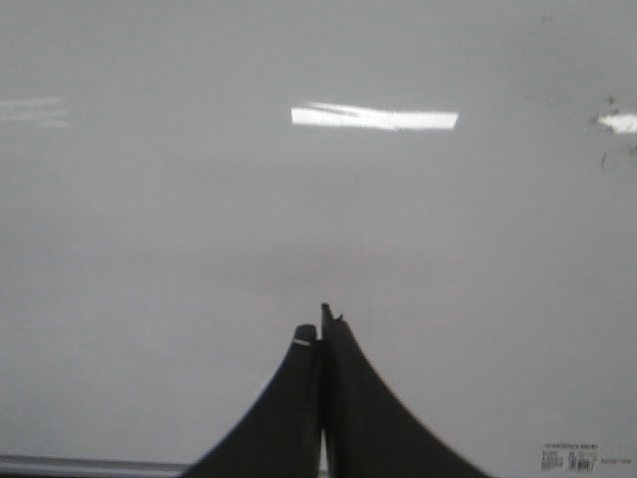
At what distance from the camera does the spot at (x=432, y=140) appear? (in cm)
Around 38 cm
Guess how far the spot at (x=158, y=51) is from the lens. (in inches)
Around 15 in
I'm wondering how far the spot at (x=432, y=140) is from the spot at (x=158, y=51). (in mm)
Around 220 mm
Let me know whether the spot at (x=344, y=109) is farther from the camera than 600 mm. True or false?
False
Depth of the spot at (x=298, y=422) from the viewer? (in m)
Around 0.07 m
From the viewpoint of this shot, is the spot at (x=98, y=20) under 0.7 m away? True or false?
True
